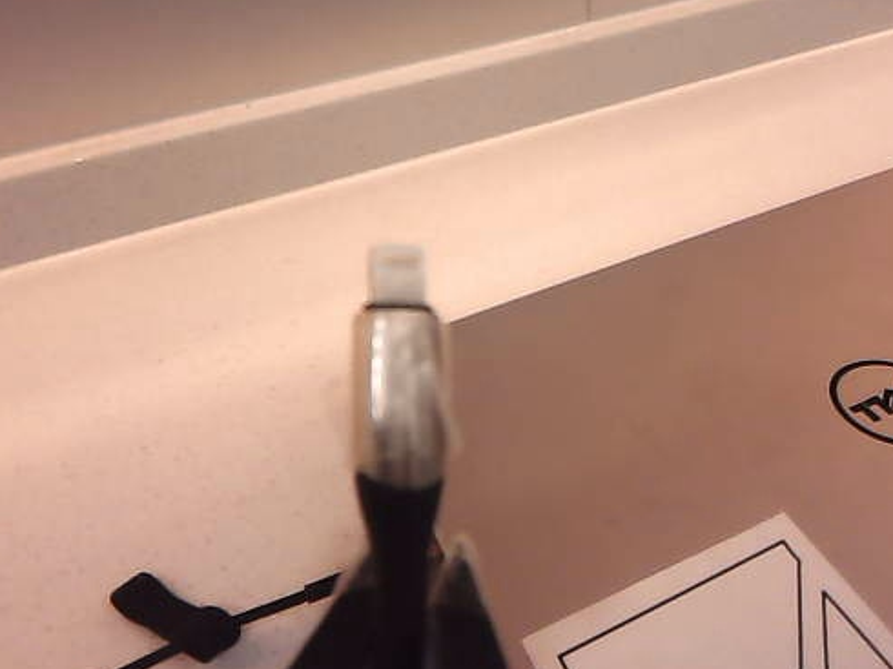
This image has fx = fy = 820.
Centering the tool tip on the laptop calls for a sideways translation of 135 mm to the right.
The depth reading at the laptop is 309 mm.
